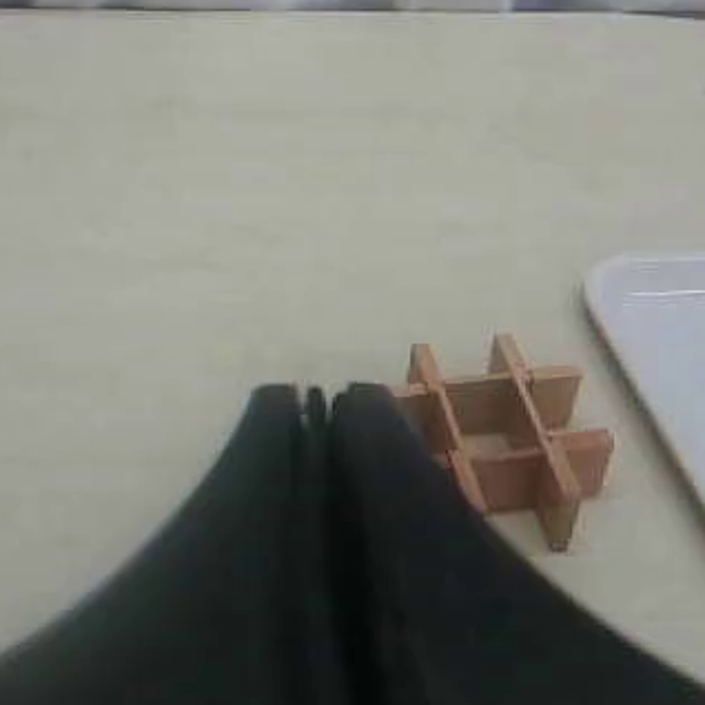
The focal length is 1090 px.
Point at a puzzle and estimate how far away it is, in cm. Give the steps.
Position in the image: (495, 428)
Edge pixels: (409, 379), (604, 479)
Apparent size = √((604 - 409)² + (479 - 379)²) = 219 px
Real size ≈ 7.2 cm
Depth = focal length × real size / apparent size = 1090 × 7.2 / 219 = 35.8 cm
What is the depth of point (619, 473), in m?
0.368
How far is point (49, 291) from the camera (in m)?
0.434
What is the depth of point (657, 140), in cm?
56.9
